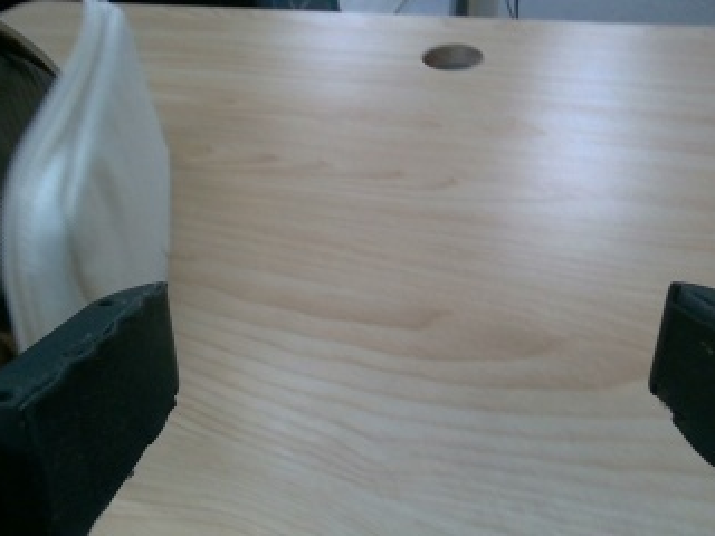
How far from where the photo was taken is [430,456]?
180mm

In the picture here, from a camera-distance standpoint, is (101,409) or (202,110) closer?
(101,409)

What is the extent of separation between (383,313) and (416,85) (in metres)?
0.218

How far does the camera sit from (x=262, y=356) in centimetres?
21.8

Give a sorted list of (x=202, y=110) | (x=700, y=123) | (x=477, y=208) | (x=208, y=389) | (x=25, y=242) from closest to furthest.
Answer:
(x=25, y=242)
(x=208, y=389)
(x=477, y=208)
(x=700, y=123)
(x=202, y=110)

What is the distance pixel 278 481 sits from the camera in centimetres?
18.0

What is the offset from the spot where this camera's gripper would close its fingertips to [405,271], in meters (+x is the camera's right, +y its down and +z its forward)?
(0.012, -0.005, 0.131)

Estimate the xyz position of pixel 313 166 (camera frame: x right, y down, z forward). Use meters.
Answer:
(-0.027, -0.065, 0.311)

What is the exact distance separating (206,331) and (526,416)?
0.146m

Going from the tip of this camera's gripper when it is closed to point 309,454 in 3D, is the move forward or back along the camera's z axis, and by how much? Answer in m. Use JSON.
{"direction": "forward", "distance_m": 0.074}

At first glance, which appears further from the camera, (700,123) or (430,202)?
(700,123)

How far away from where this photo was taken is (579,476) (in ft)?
0.556

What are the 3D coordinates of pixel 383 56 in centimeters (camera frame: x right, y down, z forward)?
(2.2, -17.9, 40.9)

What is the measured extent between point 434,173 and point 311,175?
76mm

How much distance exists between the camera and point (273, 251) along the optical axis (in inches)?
10.32

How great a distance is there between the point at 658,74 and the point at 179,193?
346 millimetres

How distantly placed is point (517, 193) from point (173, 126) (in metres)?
0.253

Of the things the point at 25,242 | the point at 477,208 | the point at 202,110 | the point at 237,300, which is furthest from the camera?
the point at 202,110

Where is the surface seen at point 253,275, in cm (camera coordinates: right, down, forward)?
(-5.3, 0.4, 25.2)

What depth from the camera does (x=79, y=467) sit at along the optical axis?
63 mm

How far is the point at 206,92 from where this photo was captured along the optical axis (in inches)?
15.57

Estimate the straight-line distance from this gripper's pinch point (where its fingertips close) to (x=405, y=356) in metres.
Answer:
0.103

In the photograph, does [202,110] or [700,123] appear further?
[202,110]

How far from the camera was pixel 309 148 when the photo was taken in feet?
1.068

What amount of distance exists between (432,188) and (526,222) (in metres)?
0.058

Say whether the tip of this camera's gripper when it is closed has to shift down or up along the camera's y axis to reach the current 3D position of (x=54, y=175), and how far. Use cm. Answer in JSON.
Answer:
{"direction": "up", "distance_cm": 3.4}

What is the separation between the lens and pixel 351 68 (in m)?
0.399
